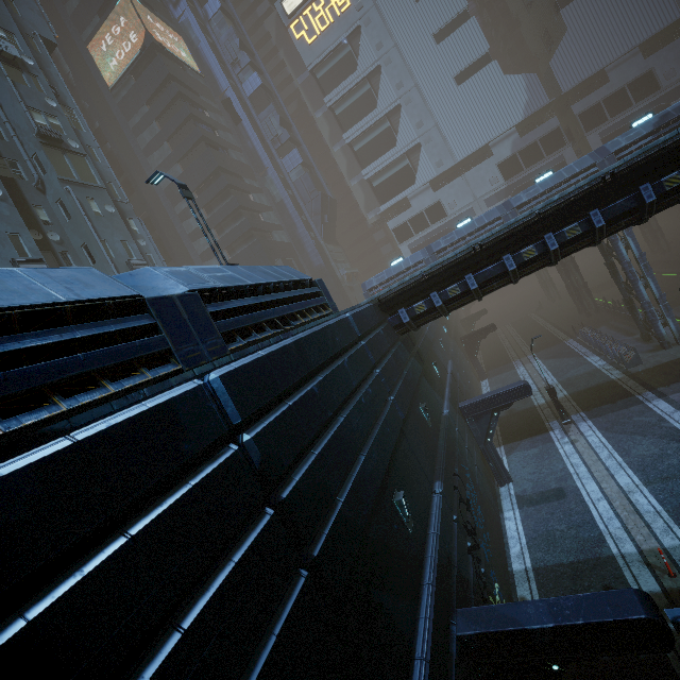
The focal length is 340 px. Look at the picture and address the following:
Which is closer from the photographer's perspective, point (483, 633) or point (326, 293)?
point (483, 633)

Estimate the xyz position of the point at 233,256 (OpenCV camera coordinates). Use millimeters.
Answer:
(-13112, -10242, 41750)

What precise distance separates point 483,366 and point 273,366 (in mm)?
37823

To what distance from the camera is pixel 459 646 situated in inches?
275

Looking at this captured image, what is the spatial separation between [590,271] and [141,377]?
72.2 metres

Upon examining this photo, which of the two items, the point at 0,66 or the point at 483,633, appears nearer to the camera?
the point at 483,633

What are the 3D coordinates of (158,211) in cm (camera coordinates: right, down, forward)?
(-2221, -1570, 4169)

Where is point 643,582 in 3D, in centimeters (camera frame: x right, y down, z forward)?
(963, 771, 1080)

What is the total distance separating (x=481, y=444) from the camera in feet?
59.5

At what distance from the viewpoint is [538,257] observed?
11.5m

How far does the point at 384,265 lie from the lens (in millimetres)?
67000

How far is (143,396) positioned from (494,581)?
42.2ft

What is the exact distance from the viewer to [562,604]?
21.5ft

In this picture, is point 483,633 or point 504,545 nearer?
point 483,633

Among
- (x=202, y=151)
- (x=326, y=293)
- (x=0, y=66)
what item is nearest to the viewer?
(x=326, y=293)

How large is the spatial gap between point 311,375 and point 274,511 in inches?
116

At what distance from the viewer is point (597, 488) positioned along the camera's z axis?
1515 centimetres

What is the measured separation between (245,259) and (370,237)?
107ft

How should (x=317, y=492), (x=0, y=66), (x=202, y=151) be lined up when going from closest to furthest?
1. (x=317, y=492)
2. (x=0, y=66)
3. (x=202, y=151)

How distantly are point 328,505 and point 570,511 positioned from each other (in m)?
14.4

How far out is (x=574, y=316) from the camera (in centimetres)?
3984

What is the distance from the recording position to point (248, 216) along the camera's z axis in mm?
42031

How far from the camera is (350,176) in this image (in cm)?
5462
